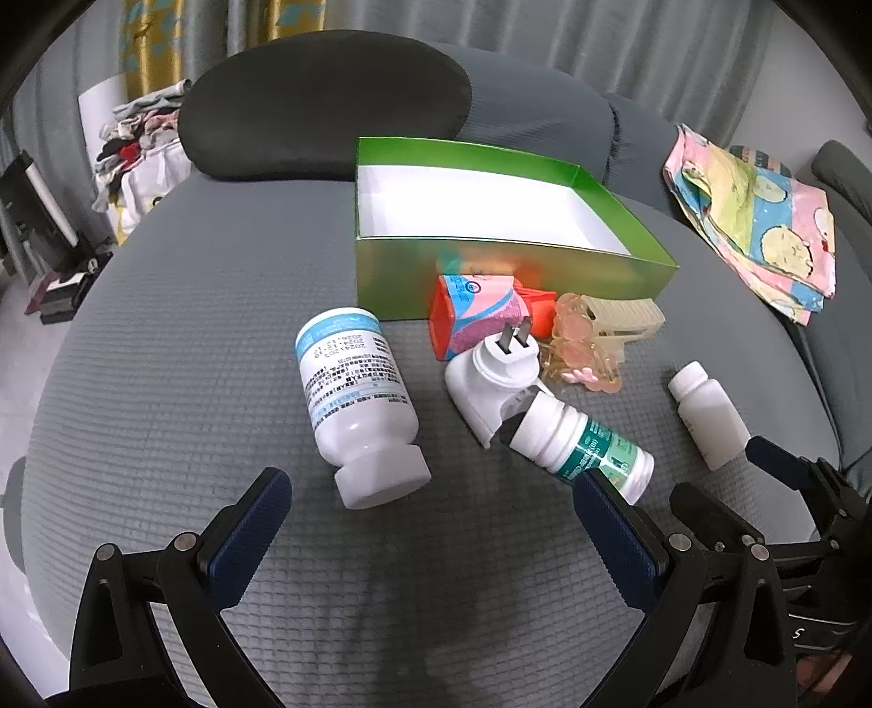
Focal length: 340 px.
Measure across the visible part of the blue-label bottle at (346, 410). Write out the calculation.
Real span: about 4.9 cm
Opposite edges: (310, 424), (405, 388)
Span in pixels = sqrt((405 - 310)^2 + (424 - 388)^2) = 102 px
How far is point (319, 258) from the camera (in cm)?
26.1
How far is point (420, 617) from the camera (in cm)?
12.9
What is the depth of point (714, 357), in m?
0.279
